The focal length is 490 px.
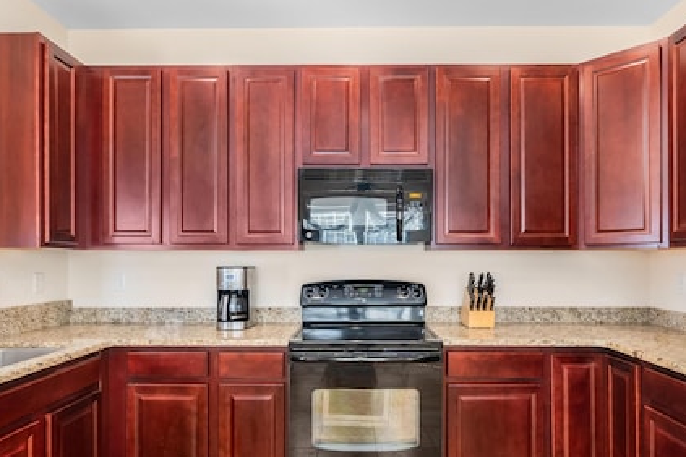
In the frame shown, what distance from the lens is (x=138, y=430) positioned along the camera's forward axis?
2.44 metres

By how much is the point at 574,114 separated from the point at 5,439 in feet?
9.89

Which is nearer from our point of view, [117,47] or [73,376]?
[73,376]

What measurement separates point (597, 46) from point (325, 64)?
1.72m

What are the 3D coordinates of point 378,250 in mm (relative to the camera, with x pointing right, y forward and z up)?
(226, 3067, -144)

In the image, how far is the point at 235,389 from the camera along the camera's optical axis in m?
2.43

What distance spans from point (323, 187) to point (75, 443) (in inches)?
67.1

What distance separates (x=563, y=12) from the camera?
2.96 m

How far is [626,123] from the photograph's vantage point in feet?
8.25

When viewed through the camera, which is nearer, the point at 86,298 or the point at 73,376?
the point at 73,376

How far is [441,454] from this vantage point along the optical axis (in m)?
2.33

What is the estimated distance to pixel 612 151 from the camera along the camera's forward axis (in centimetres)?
256

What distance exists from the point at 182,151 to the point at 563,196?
2.14 m

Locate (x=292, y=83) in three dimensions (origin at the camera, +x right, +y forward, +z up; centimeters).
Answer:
(-28, 283, 80)

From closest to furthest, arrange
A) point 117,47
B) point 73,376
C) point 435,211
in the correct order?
point 73,376 < point 435,211 < point 117,47

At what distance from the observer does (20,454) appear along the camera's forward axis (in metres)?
1.84

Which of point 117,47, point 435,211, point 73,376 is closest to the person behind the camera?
point 73,376

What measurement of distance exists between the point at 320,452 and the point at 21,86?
228 centimetres

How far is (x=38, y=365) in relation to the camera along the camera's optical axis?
1924mm

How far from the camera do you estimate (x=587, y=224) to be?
2647 mm

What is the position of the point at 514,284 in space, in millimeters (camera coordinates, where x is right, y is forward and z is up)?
(1085, 3047, -358)

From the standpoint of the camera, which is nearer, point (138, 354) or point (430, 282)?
point (138, 354)

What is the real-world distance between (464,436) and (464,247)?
1010 millimetres
